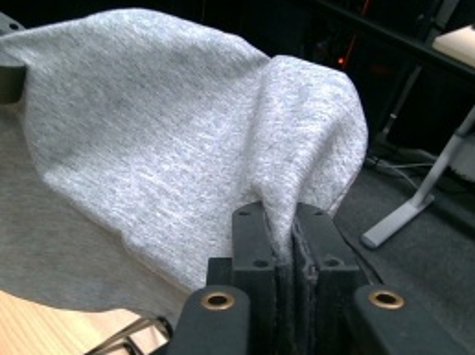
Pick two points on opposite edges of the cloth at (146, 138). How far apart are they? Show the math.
True span: about 12.4 cm
Endpoints: (126, 307), (162, 15)
Span in the image = sqrt((162 - 126)^2 + (307 - 15)^2) = 294 px
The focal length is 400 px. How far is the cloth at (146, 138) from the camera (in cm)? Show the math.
Depth = focal length * true span / span in the image = 400 * 12.4 / 294 = 16.9 cm
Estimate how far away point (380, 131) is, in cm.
193.7
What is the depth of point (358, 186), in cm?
170.9
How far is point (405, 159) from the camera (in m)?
1.896
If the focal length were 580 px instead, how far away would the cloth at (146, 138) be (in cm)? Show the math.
Depth = focal length * true span / span in the image = 580 * 12.4 / 294 = 24.5 cm
